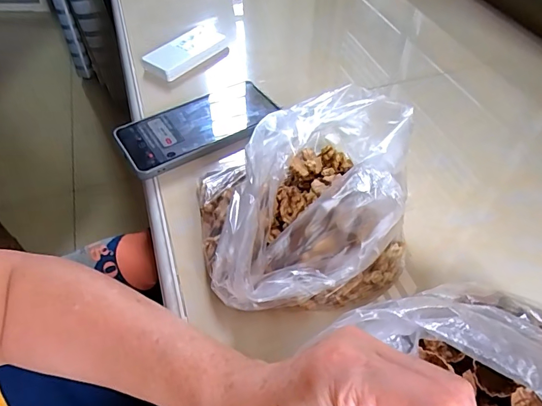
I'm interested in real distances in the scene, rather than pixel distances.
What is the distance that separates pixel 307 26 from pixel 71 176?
100.9 cm

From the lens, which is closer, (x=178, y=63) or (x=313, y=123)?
(x=313, y=123)

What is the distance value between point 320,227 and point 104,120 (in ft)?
3.91

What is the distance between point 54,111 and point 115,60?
466mm

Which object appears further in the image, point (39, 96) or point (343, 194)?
point (39, 96)

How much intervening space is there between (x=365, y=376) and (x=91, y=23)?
102.7 cm

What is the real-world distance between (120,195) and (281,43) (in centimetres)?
84.2

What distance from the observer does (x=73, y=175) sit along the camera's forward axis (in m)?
1.44

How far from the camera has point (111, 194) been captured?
4.716 feet

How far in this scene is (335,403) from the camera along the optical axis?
0.514 feet

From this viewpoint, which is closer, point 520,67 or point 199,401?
point 199,401

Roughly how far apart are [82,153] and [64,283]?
1.27m

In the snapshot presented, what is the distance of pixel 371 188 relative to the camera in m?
0.28

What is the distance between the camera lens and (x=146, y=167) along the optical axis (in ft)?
1.22

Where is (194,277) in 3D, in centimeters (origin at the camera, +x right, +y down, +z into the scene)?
(-5.9, 5.7, 31.0)

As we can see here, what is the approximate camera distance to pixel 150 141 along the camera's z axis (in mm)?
395

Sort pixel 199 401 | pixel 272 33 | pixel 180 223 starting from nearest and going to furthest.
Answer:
1. pixel 199 401
2. pixel 180 223
3. pixel 272 33

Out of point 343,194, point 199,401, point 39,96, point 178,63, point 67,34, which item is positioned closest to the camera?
point 199,401

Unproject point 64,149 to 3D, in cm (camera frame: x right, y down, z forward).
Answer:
(-72.5, -18.8, 142.3)

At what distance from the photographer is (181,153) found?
1.267 feet

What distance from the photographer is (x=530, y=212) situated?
1.155 feet

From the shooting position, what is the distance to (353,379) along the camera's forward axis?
0.16m

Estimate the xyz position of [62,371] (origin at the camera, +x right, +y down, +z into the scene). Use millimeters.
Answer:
(-139, 112, 270)
